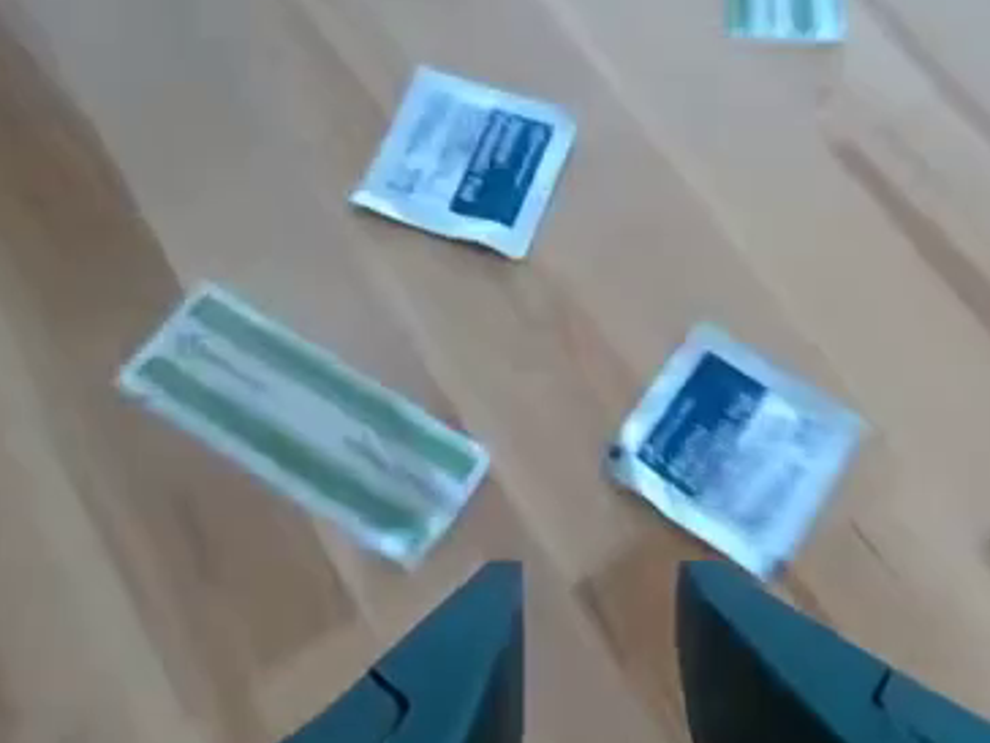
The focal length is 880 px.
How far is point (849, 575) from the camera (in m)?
0.214
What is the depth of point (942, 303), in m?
0.242
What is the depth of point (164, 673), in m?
0.197
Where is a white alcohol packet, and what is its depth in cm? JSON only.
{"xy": [461, 180], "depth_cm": 24.6}
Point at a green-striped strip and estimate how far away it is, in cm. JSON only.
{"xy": [235, 423], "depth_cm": 21.7}
